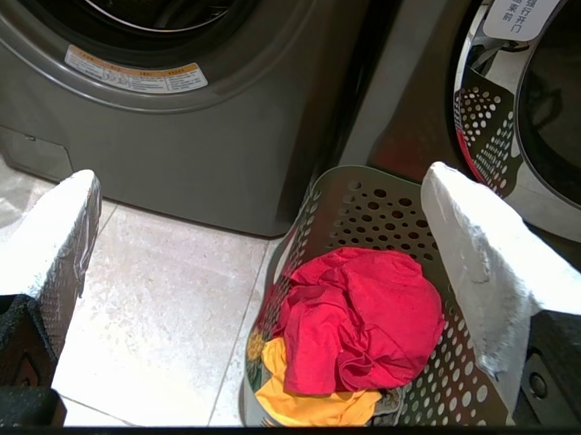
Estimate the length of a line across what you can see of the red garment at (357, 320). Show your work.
Physical span ≈ 22.5 cm
Edges: (351, 247), (364, 389)
Span in the image = √((364 − 351)² + (389 − 247)²) = 143 px
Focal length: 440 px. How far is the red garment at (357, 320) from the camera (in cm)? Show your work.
Depth = focal length × physical span / span in the image = 440 × 22.5 / 143 = 69.2 cm
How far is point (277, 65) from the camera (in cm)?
58.5
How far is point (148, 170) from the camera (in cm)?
81.0
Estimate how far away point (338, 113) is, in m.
0.66
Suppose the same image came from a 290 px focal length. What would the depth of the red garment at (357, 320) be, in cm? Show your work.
Depth = focal length × physical span / span in the image = 290 × 22.5 / 143 = 45.6 cm
